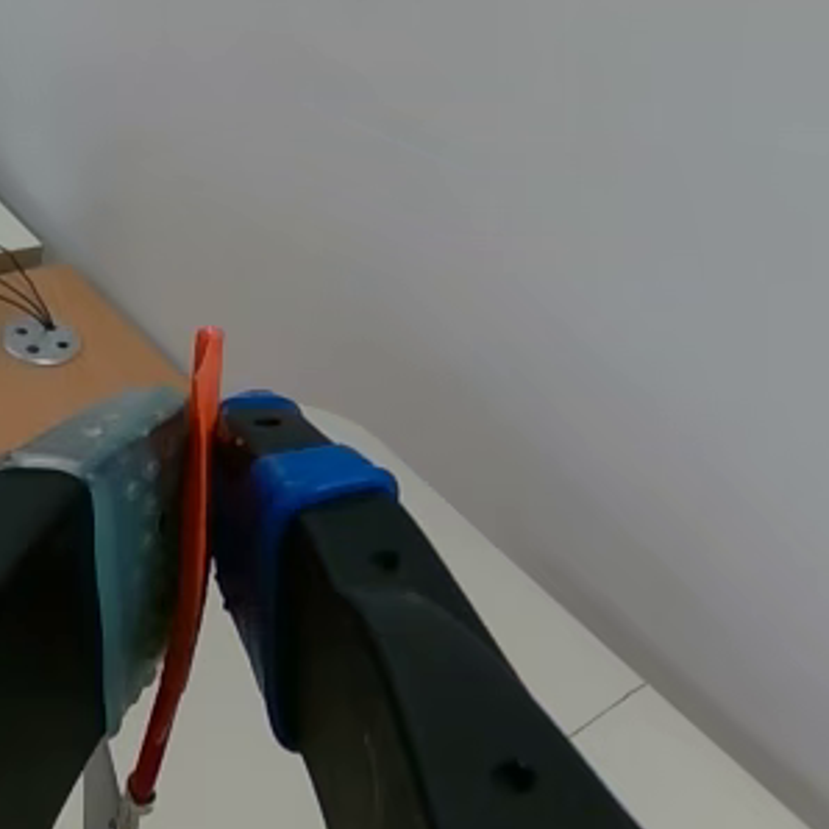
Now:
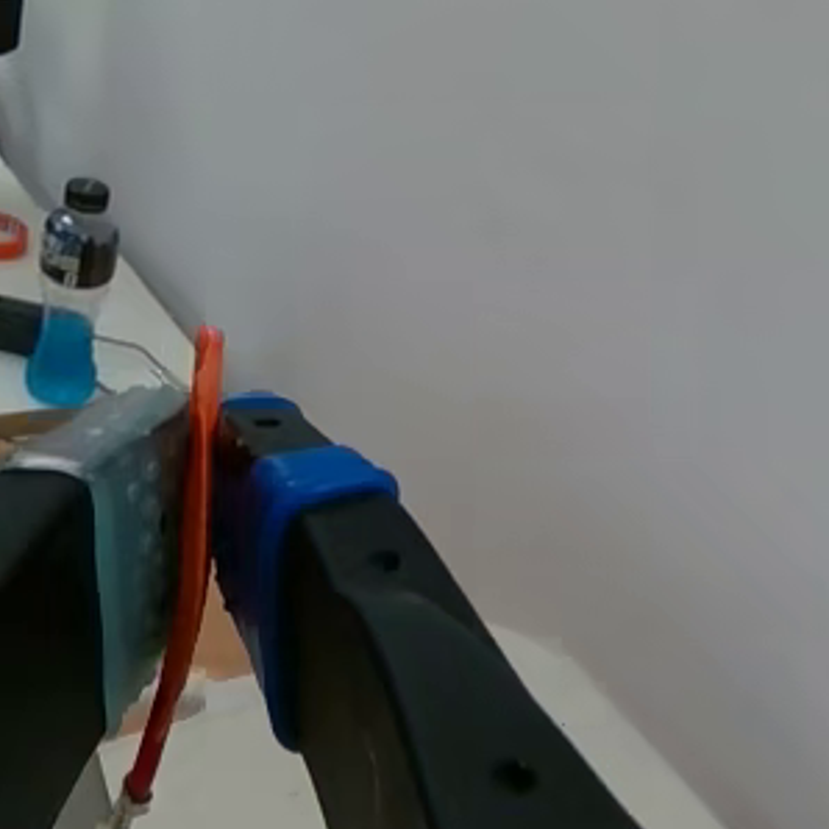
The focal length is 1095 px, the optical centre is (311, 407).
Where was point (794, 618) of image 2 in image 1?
[568, 383]
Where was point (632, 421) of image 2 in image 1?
[417, 221]
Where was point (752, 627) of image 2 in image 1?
[534, 397]
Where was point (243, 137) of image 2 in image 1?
out of view
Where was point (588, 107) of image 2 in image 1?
out of view
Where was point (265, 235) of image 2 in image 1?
[64, 85]
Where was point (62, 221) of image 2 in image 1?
out of view
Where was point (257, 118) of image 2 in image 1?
out of view
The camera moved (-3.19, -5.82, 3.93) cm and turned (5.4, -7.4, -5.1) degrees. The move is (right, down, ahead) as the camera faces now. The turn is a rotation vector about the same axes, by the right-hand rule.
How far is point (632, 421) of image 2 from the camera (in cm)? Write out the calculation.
Same point in image 1: (417, 221)
Lens distortion: small
With the camera's turn undone = (417, 221) rotated by (-5.4, 7.4, 5.1) degrees = (572, 339)
Disparity in y = 339 - 421 = -82 px
Pixels from centre = 339 - 407 = -68 px
Depth = (focal length * move down - pixels from centre * move ahead) / disparity = (1095 * (-5.82) - (-68) * 3.93) / (-82) = (-6372.9 - (-267.24)) / (-82) = -6105.66 / (-82) = 74.5 cm
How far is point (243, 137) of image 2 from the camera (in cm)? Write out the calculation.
Same point in image 1: out of view, so can't triangulate
Estimated depth: about 108.0 cm
